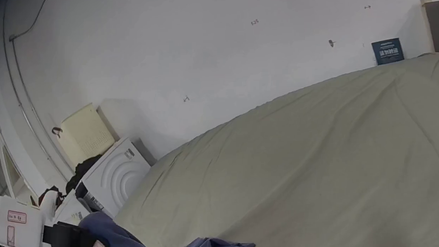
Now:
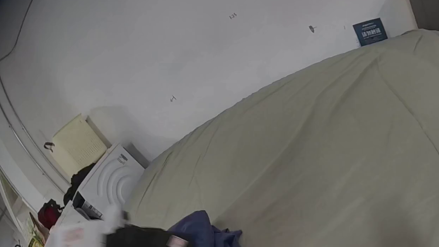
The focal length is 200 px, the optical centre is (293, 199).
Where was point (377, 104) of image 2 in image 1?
[395, 128]
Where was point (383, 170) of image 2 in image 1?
[401, 196]
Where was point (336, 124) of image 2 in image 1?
[354, 144]
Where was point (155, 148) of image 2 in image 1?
[164, 147]
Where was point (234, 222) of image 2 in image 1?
[247, 234]
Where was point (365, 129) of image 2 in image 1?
[383, 152]
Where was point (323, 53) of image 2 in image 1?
[340, 68]
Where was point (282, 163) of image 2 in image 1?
[299, 179]
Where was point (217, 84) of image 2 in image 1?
[232, 89]
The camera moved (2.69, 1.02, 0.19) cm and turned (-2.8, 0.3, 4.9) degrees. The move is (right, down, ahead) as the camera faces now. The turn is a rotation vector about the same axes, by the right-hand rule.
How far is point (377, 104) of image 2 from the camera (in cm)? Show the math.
Same point in image 1: (395, 128)
Lens distortion: too large to triangulate
Estimated depth ≈ 37.7 cm
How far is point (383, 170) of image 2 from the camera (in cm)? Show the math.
Same point in image 1: (401, 196)
Lens distortion: too large to triangulate
Estimated depth ≈ 27.3 cm
